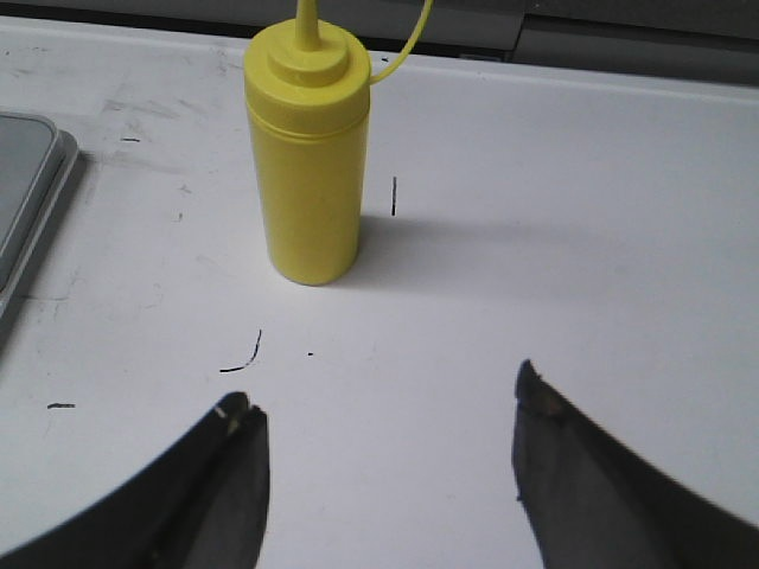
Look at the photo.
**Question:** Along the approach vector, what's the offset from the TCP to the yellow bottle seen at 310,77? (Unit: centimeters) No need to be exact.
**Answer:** Roughly 18 centimeters.

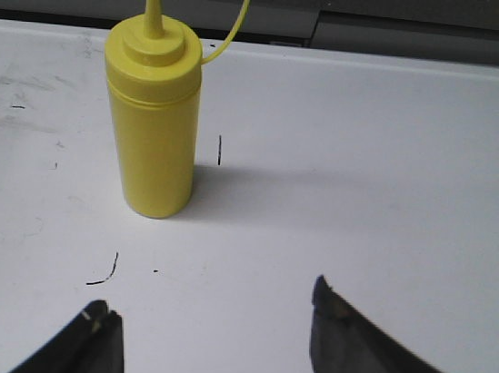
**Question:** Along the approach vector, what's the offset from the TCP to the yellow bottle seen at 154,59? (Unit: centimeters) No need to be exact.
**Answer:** Roughly 18 centimeters.

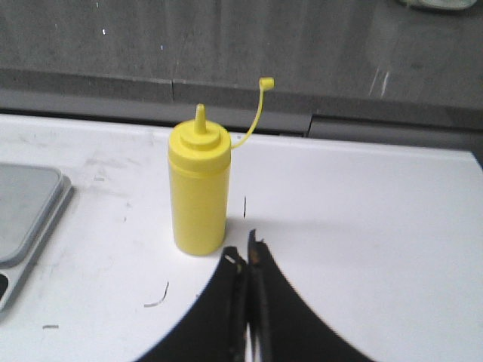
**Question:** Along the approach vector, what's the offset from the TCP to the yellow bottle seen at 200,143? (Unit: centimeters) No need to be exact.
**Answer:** Roughly 22 centimeters.

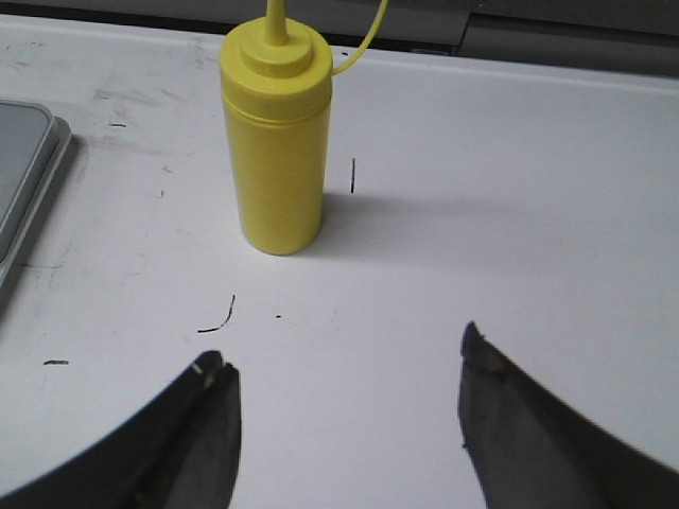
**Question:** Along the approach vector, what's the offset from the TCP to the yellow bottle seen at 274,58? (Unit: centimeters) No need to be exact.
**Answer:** Roughly 18 centimeters.

